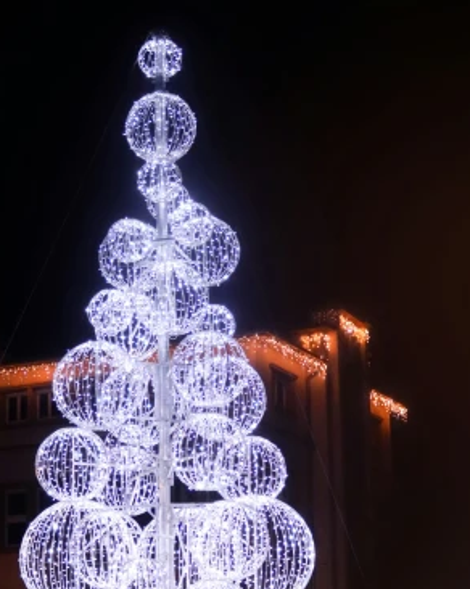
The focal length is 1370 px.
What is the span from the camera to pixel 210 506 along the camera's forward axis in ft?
54.2

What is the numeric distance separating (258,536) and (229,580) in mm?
652

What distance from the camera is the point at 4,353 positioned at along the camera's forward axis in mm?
30243

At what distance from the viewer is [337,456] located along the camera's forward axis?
93.0ft

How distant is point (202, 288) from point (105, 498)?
2935 millimetres

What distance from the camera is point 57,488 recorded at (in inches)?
682

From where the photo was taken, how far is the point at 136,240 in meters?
17.3

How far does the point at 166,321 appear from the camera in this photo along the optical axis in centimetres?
1730

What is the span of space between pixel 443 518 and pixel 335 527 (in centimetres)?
774

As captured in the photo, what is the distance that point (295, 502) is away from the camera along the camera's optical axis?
2783 cm

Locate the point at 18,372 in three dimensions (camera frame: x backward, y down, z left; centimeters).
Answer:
(-2921, 166, 464)

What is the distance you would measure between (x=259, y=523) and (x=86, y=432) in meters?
2.47

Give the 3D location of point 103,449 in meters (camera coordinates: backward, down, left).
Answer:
(-16.82, 1.91, 1.62)

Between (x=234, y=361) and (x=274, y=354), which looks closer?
(x=234, y=361)

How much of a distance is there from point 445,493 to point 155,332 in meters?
20.1

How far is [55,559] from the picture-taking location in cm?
1947

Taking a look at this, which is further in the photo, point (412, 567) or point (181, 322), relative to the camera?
point (412, 567)

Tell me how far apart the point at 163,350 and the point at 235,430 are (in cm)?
163

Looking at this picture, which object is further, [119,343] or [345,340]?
[345,340]

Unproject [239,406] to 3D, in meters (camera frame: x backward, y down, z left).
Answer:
(-17.29, 1.41, -0.05)

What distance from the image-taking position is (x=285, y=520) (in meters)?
17.1
